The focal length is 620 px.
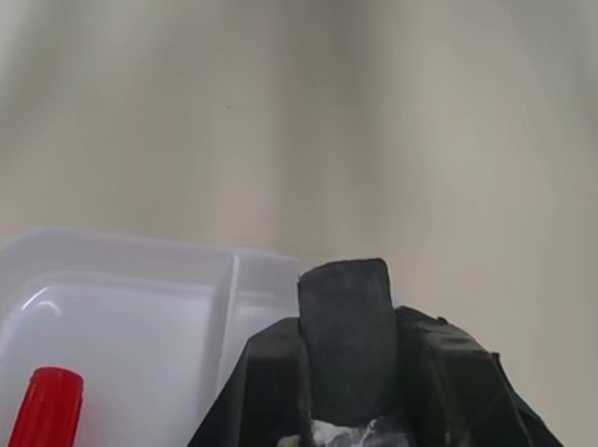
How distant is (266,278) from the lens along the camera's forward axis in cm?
14.4

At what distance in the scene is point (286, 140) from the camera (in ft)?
0.569

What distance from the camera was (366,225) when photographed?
0.524ft

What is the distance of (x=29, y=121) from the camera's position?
16.5cm

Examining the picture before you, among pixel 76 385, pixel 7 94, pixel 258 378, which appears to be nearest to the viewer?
pixel 258 378

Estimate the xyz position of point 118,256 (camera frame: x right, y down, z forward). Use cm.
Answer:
(-4.1, 0.8, 14.0)

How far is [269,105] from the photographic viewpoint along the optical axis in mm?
181

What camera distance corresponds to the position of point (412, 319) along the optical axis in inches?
3.53

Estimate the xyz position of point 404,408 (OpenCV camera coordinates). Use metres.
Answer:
(0.014, 0.025, 0.080)

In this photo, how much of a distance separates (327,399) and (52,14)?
16.1 centimetres

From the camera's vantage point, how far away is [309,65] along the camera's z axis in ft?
0.635

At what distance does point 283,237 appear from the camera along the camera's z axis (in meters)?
0.153

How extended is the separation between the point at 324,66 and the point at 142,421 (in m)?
0.120

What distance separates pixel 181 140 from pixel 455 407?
0.390 feet

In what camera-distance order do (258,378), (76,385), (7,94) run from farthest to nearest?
1. (7,94)
2. (76,385)
3. (258,378)

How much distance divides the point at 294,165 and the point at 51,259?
0.218ft

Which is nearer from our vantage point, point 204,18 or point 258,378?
point 258,378

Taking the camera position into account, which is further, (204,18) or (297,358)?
(204,18)

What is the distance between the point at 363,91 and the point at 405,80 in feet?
0.051

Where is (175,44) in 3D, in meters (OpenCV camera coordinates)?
(-0.037, -0.053, 0.191)

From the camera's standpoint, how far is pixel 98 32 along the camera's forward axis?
0.190m

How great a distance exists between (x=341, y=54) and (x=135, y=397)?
0.124 metres

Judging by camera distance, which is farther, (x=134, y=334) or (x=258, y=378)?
(x=134, y=334)
